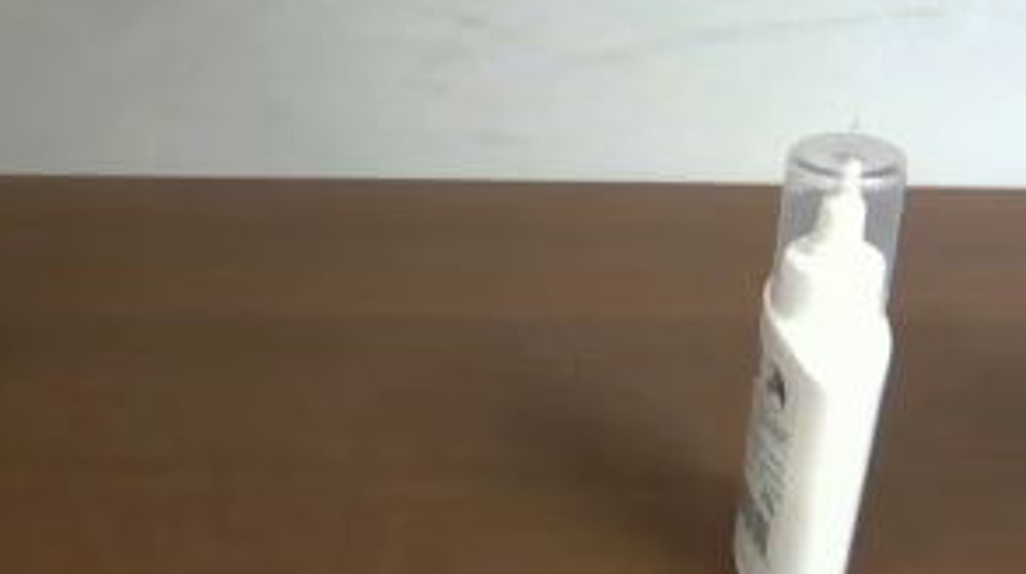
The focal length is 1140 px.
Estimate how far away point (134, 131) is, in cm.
63.9
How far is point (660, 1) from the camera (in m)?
0.583
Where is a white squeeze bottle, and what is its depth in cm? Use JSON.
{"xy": [828, 344], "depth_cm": 29.5}
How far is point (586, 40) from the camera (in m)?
0.596
